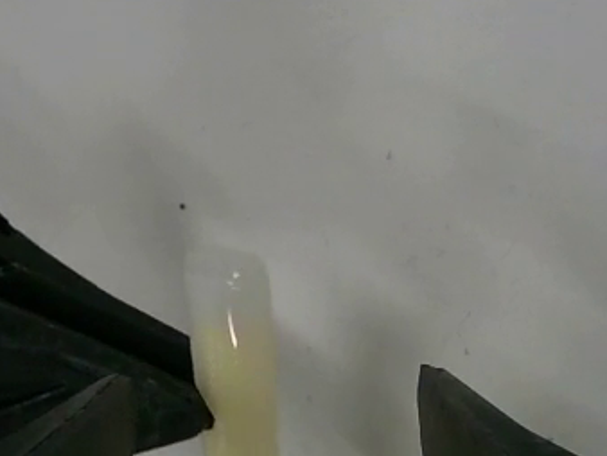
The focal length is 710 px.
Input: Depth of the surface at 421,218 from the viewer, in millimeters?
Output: 258 mm
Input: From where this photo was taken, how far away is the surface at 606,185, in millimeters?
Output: 211 mm
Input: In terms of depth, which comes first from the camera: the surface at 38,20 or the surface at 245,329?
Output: The surface at 245,329
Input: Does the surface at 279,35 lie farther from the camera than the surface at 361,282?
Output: Yep
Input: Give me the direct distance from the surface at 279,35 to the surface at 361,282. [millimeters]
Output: 123 mm
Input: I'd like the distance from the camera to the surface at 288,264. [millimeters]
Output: 305 mm
